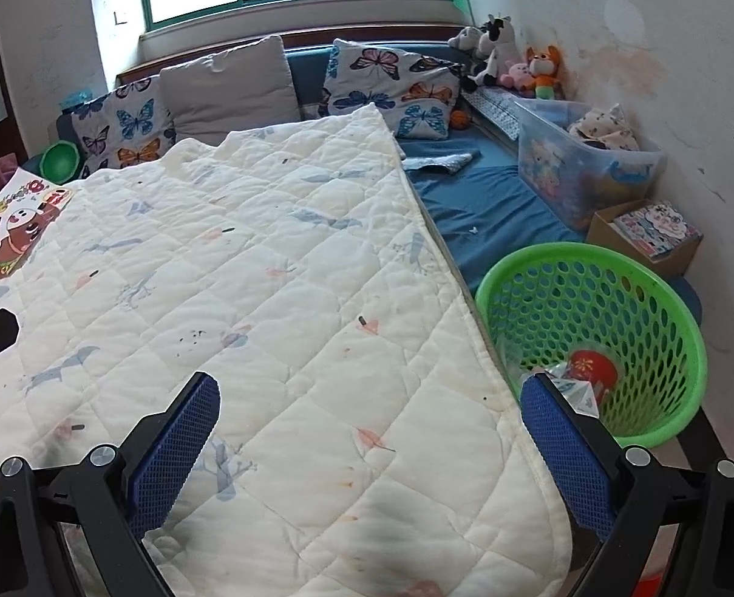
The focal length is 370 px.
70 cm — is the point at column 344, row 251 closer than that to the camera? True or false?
true

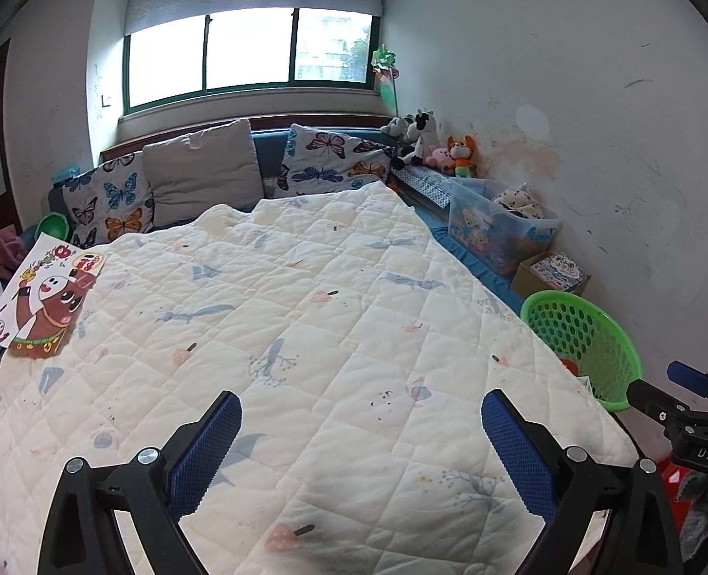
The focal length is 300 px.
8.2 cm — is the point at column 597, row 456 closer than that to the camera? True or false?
false

